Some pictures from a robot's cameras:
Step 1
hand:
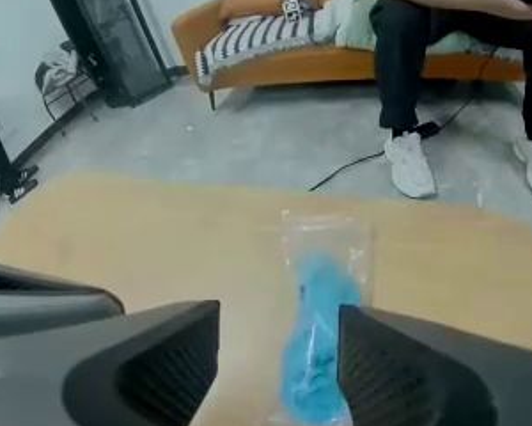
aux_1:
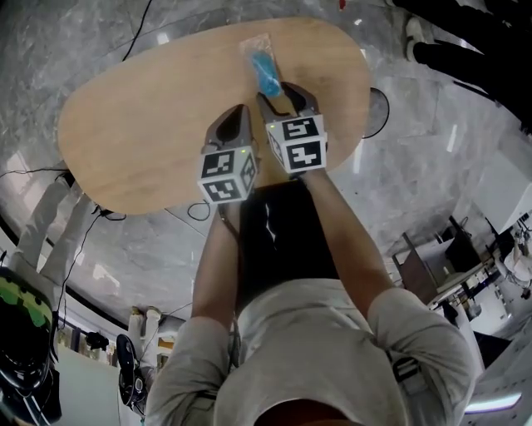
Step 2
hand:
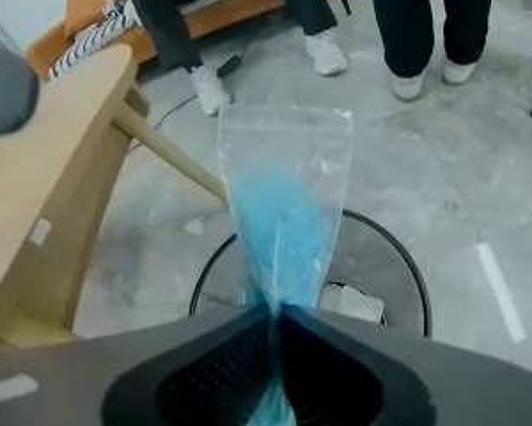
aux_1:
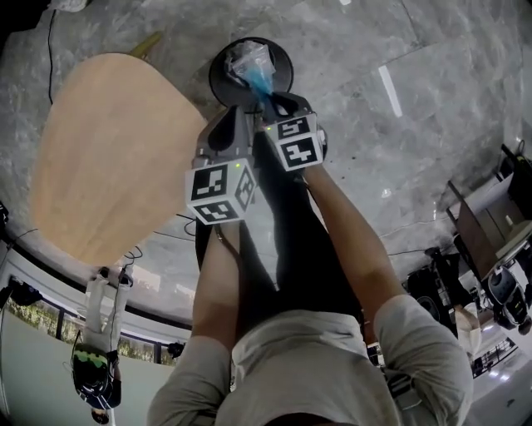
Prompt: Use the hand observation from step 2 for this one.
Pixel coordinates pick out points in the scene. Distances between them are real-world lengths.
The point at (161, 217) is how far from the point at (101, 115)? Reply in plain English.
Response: The actual distance between the point at (101, 115) and the point at (161, 217) is close to 567 mm.

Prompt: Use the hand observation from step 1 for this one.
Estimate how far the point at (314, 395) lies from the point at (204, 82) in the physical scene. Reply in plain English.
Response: The direct distance between the point at (204, 82) and the point at (314, 395) works out to 1270 mm.

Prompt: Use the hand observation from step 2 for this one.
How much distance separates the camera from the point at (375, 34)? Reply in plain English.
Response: The camera sees the point at (375, 34) at a depth of 873 mm.

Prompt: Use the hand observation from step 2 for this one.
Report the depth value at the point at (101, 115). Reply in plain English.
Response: The distance from the camera to the point at (101, 115) is 189 mm.

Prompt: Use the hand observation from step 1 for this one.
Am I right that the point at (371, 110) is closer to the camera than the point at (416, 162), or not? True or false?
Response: False

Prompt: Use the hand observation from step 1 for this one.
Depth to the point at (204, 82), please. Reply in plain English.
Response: In camera coordinates, the point at (204, 82) has a depth of 1144 mm.

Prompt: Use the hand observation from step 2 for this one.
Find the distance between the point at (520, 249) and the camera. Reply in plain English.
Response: The camera's distance to the point at (520, 249) comes out to 383 mm.

